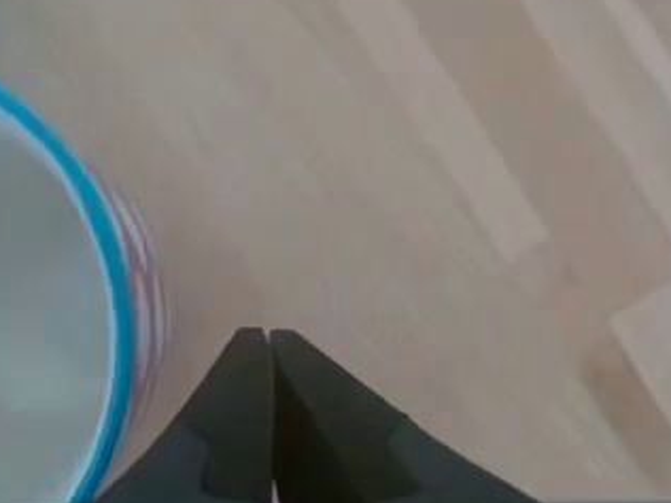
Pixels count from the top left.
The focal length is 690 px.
For this image, determine the depth of pixel (x=156, y=13). Use centimetres.
19.1 centimeters

How far apart are pixel (x=500, y=446) and pixel (x=667, y=51) in real space, point to point in centimetres?
20.7 centimeters

closer one? pixel (x=500, y=446) / pixel (x=262, y=296)
pixel (x=262, y=296)

At what distance from the camera does pixel (x=667, y=51) appear in centimetres?
36.4 centimeters

Say whether pixel (x=523, y=243) is located less than 50 centimeters from the camera that shot this. Return a boolean.
true

